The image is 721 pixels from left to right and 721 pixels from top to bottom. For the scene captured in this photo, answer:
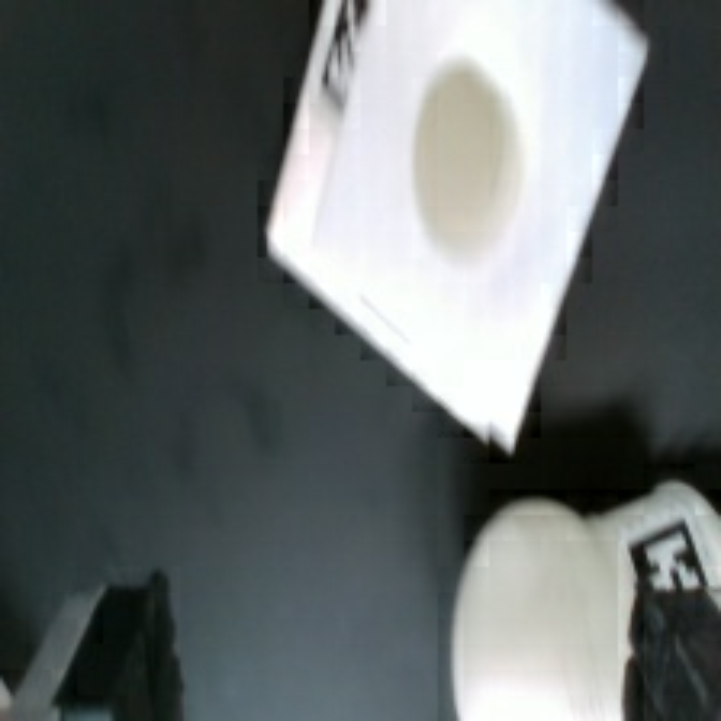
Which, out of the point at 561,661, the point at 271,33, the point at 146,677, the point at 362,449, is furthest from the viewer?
the point at 362,449

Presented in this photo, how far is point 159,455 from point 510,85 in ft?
0.48

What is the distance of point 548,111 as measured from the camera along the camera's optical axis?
0.361 feet

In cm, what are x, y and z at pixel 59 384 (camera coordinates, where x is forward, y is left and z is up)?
(18.8, 11.3, -0.6)

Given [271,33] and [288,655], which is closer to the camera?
[271,33]

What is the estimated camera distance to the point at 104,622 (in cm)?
7.3

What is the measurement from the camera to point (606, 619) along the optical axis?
14.7 cm

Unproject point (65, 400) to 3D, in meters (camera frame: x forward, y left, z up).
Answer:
(0.189, 0.111, -0.010)

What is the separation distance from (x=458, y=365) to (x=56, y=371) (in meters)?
0.15

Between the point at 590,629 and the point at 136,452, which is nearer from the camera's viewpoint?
the point at 590,629

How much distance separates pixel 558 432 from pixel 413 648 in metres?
0.07

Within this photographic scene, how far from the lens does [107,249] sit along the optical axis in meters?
0.18

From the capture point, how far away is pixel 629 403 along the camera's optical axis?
189 millimetres

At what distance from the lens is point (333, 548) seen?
7.79 inches

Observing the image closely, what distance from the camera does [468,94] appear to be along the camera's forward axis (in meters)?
0.12

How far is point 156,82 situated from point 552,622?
15.8 centimetres

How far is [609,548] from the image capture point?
0.516 ft

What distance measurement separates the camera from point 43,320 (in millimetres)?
185

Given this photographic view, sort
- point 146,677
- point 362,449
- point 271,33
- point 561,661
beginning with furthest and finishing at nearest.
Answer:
1. point 362,449
2. point 271,33
3. point 561,661
4. point 146,677

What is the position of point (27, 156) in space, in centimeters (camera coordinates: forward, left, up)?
(17.6, 11.7, 3.9)

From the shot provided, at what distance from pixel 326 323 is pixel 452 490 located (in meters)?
0.06

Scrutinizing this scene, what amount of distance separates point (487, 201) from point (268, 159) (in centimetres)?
8.4

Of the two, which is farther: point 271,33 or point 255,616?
point 255,616
